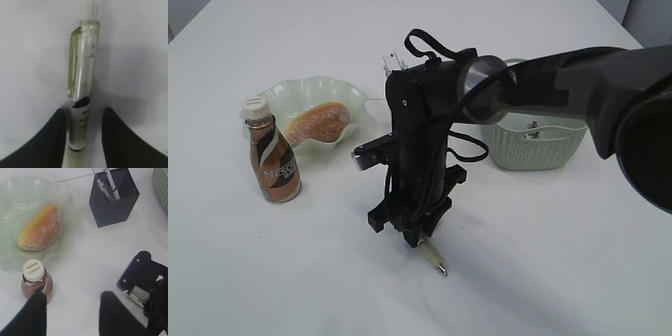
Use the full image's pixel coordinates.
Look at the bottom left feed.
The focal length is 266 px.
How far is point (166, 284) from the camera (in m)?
0.404
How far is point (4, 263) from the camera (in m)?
0.560
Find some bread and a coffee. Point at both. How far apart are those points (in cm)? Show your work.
Bread: at (39, 226), depth: about 54.0 cm
Coffee: at (36, 283), depth: about 40.5 cm
Gap across the image: about 9.4 cm
Depth gap = 54.0 - 40.5 = 13.5 cm
Straight-line distance = sqrt(gap across the image^2 + depth gap^2) = sqrt(9.4^2 + 13.5^2) = 16.5 cm
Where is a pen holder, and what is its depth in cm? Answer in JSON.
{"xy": [113, 203], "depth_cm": 52.2}
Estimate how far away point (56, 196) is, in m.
0.603
